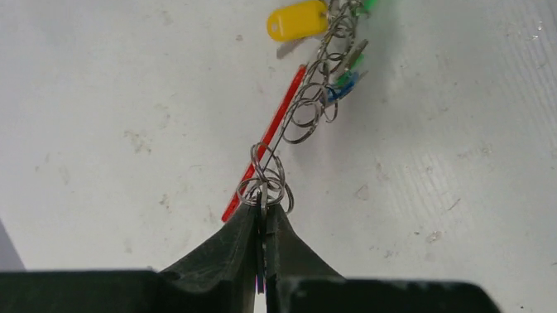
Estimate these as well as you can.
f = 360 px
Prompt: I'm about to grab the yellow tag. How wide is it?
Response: 2.2 cm

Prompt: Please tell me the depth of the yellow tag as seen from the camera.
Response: 24.2 cm

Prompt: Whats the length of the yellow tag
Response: 4.2 cm

